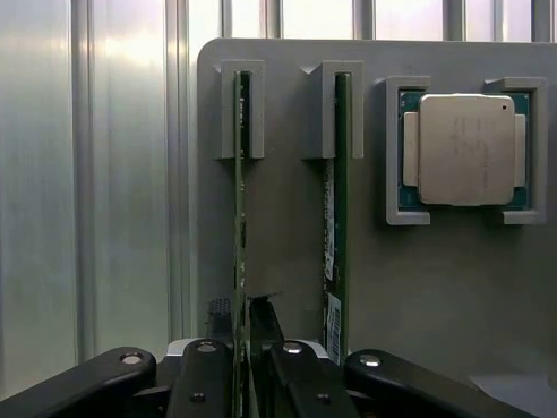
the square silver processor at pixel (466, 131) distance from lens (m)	0.170
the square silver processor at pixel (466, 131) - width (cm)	3.8
